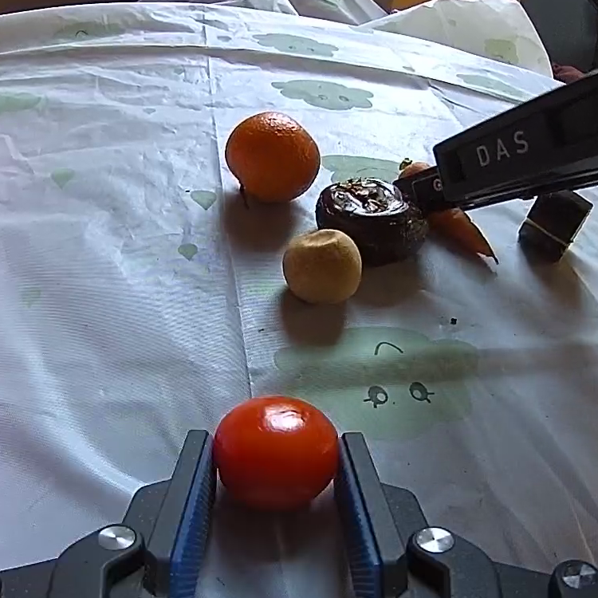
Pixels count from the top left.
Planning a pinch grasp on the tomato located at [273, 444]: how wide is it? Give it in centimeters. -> It's about 2.9 cm across.
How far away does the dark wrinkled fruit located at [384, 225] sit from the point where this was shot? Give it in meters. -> It's about 0.171 m away.
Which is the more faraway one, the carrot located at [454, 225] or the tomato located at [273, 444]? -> That would be the carrot.
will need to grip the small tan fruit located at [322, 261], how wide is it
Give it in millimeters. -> Looks like 26 mm.
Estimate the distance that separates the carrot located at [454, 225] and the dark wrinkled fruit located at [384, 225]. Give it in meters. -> They're about 0.049 m apart.
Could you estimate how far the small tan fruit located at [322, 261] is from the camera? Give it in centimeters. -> Roughly 15.3 cm from the viewpoint.
